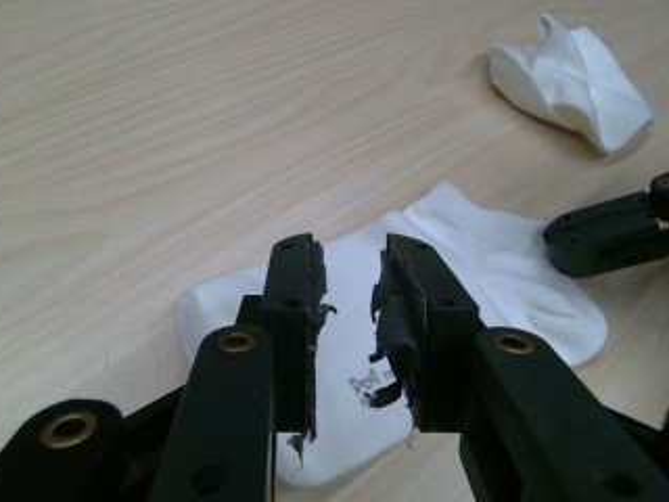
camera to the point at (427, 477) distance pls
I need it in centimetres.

15.1

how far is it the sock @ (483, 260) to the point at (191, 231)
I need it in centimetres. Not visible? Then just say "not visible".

12.9

